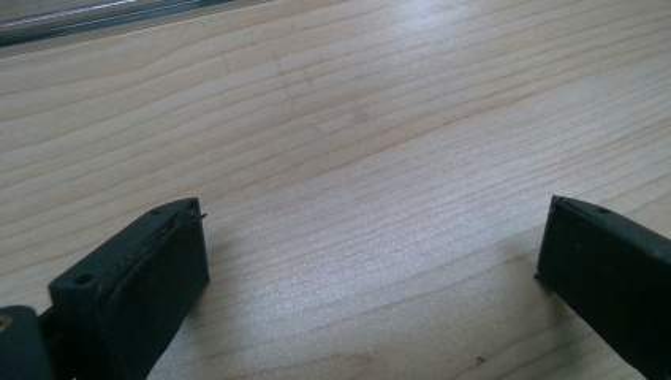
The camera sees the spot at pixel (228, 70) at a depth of 5.2 inches.
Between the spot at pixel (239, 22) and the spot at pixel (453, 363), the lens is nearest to the spot at pixel (453, 363).
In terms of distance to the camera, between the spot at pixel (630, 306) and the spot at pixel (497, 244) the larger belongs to the spot at pixel (497, 244).
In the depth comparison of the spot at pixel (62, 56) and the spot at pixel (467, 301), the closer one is the spot at pixel (467, 301).
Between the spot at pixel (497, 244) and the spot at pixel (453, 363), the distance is 1.4 inches.
